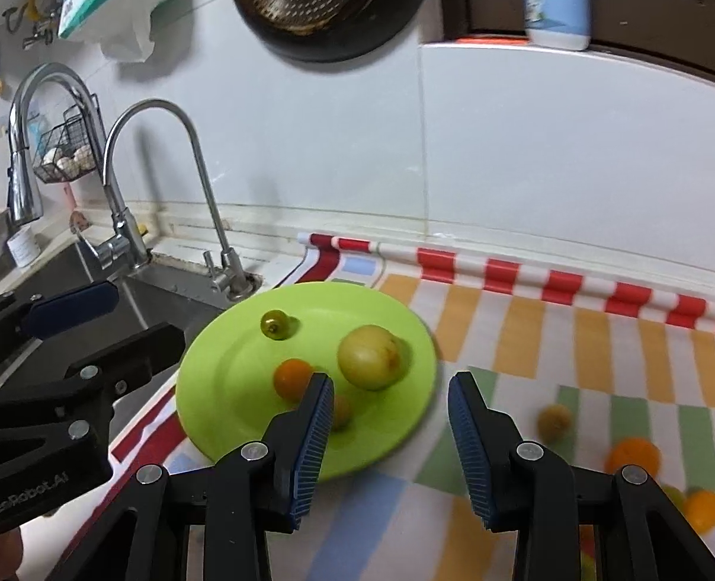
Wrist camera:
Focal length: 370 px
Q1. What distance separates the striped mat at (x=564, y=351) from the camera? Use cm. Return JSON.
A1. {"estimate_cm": 28.5}

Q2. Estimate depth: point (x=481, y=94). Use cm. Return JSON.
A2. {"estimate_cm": 27.8}

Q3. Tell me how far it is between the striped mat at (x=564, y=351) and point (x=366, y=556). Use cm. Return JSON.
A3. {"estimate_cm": 23.5}

